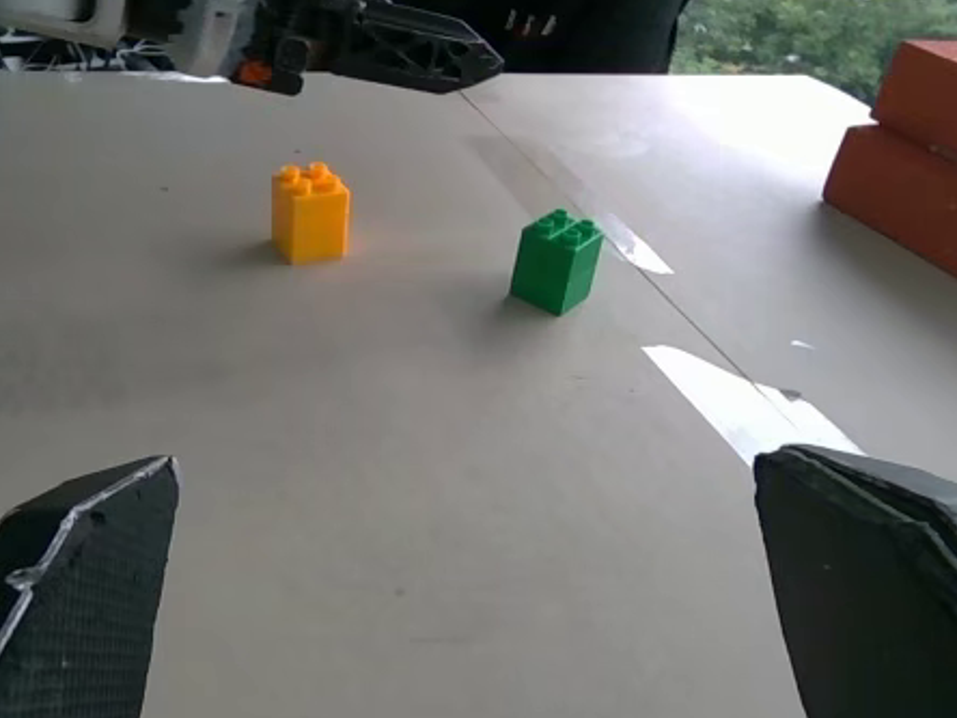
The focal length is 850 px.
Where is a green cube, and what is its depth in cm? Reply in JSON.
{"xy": [561, 246], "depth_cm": 40.9}
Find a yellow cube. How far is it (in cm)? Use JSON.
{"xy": [311, 201], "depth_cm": 42.9}
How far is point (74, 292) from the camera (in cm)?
40.1
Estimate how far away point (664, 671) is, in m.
0.261
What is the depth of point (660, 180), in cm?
57.9
